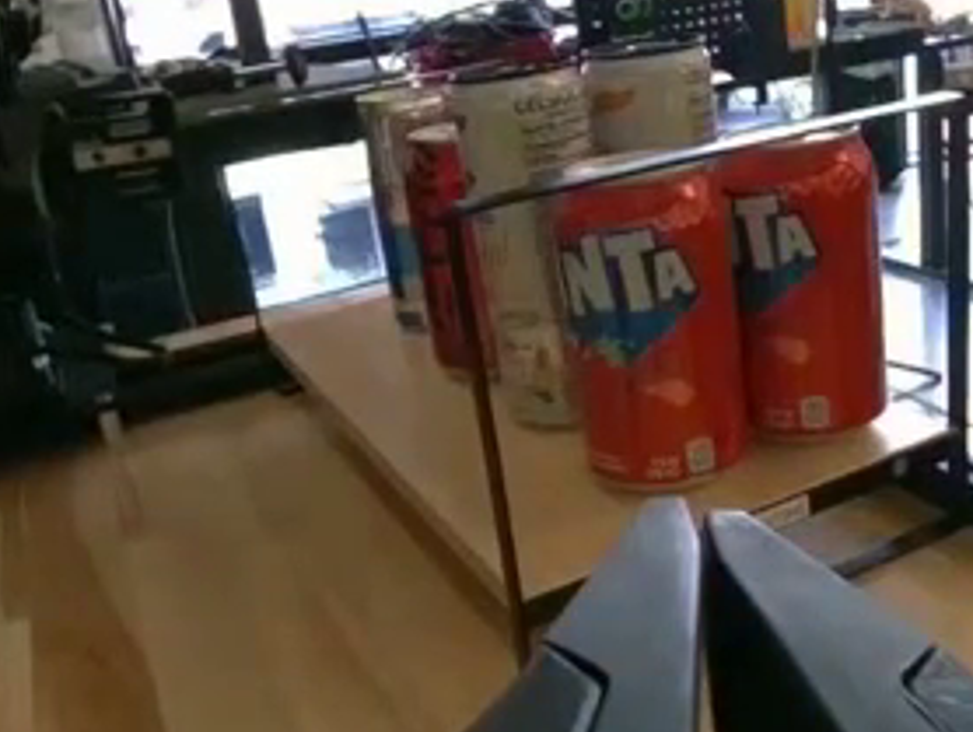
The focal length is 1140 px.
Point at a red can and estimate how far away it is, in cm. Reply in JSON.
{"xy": [642, 229], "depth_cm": 39.7}
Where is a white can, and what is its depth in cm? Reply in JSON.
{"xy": [516, 106], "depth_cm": 46.1}
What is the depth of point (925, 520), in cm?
48.0
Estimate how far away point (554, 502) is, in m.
0.442
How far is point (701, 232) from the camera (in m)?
0.406
